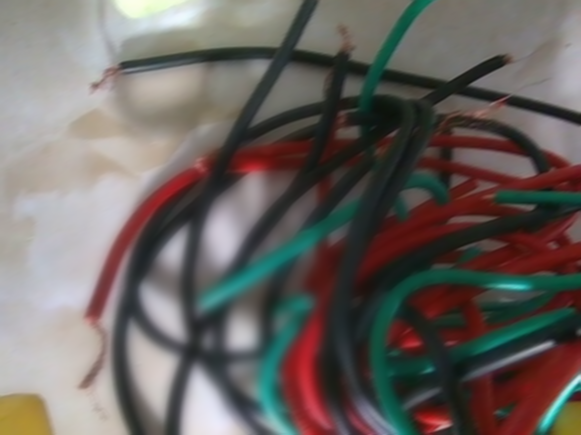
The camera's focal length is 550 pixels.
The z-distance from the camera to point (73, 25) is 13.7 centimetres.
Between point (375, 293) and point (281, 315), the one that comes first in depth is point (375, 293).
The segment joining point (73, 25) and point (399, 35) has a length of 8.0 centimetres.
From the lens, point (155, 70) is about 14.1 centimetres away.
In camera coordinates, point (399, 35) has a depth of 13.0 centimetres.
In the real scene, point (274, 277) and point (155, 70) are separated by 6.2 centimetres, point to point.
